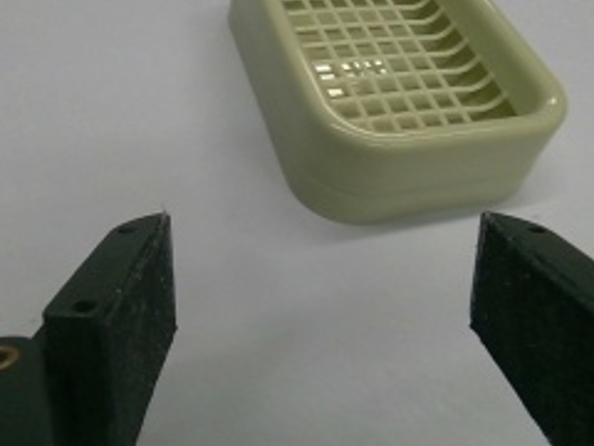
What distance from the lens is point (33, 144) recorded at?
0.547 ft

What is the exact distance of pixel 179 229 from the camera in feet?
0.516

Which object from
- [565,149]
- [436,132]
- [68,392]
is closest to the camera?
[68,392]

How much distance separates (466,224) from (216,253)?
0.267 ft

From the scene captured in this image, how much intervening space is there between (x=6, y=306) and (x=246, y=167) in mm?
81

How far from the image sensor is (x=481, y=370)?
0.147 metres

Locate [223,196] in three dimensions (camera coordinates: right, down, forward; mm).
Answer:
(-23, -8, 167)

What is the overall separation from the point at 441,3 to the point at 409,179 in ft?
0.283

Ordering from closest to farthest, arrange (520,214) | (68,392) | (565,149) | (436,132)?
1. (68,392)
2. (436,132)
3. (520,214)
4. (565,149)

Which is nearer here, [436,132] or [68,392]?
[68,392]

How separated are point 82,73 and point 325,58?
87 millimetres

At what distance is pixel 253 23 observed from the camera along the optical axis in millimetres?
185

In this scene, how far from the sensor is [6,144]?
0.541ft

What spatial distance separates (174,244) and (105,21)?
0.357ft

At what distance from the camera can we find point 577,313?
7.5cm

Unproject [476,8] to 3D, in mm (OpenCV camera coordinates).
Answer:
(64, -77, 194)

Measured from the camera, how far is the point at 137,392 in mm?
78

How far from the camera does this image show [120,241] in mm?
88

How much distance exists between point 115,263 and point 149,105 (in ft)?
0.384

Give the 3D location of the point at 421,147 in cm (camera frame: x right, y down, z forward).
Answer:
(3.5, -2.1, 15.4)

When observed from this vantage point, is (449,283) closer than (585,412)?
No

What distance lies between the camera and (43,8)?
206 mm

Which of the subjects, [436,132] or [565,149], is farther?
[565,149]
